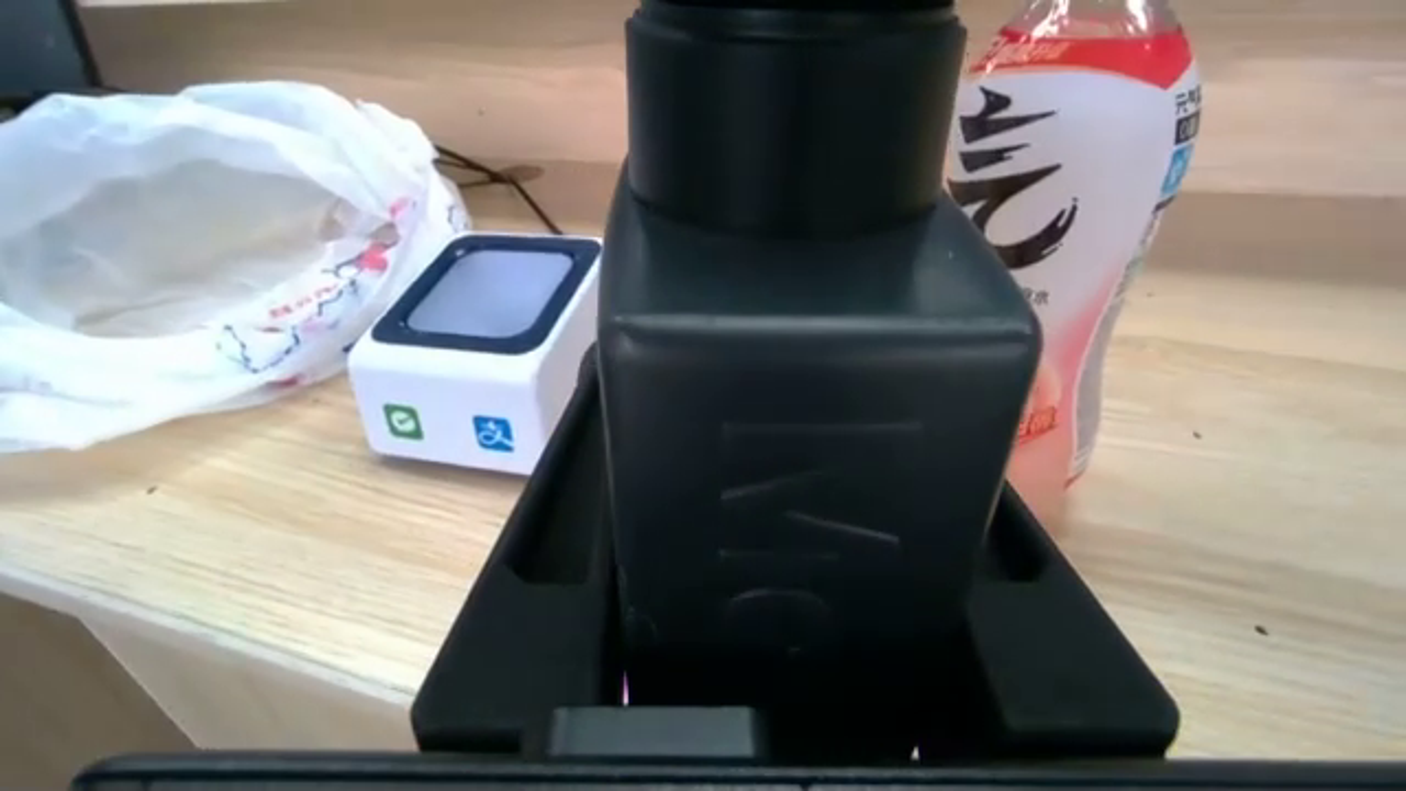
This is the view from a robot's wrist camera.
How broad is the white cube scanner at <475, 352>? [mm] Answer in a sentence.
The width across the white cube scanner at <475, 352> works out to 96 mm.
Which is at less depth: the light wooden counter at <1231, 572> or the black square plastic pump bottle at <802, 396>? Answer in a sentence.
Checking the light wooden counter at <1231, 572> against the black square plastic pump bottle at <802, 396>, the one with less depth is the black square plastic pump bottle.
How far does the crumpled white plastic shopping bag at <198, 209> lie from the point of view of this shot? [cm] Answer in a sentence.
Seen from the camera, the crumpled white plastic shopping bag at <198, 209> lies at a depth of 53.0 cm.
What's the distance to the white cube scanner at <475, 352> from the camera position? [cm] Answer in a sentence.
The estimated depth of the white cube scanner at <475, 352> from the camera is 30.3 cm.
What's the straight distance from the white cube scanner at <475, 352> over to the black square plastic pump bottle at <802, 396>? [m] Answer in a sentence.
Between the white cube scanner at <475, 352> and the black square plastic pump bottle at <802, 396>, the distance is 0.267 m.
